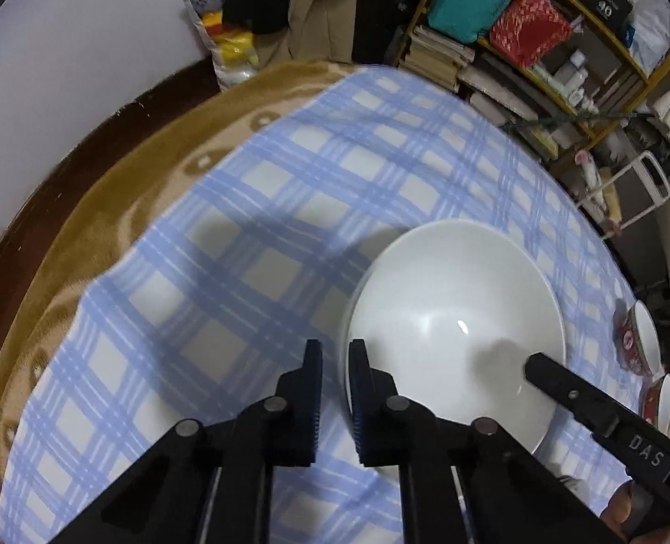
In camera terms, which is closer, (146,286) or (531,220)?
(146,286)

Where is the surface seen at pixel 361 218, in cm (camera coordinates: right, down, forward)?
(1.8, -3.6, 19.3)

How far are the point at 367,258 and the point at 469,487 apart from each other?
14.5cm

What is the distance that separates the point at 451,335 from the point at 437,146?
7.16 inches

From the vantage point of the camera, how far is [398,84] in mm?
300

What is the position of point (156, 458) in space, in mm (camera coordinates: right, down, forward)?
(-45, 47, 50)

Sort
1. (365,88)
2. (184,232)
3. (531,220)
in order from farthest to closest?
(365,88), (531,220), (184,232)

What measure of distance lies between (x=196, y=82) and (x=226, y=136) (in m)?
0.875

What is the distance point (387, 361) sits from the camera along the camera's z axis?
15.2cm

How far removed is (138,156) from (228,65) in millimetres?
674

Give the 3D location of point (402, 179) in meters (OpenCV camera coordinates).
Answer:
(0.053, -0.072, 0.213)

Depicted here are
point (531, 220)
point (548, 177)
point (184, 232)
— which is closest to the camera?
point (184, 232)

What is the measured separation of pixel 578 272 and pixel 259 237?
1.125ft

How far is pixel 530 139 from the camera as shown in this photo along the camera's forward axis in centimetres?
72.0

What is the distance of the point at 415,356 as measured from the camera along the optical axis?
15.9 centimetres

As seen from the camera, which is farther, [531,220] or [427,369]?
[531,220]

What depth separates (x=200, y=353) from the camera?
14.2 centimetres

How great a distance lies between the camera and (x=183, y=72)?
698mm

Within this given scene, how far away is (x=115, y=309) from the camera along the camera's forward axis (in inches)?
5.27

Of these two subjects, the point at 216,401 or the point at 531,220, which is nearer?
the point at 216,401

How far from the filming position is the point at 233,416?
0.428 ft

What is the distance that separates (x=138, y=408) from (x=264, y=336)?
89 millimetres

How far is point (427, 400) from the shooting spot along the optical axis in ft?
0.497
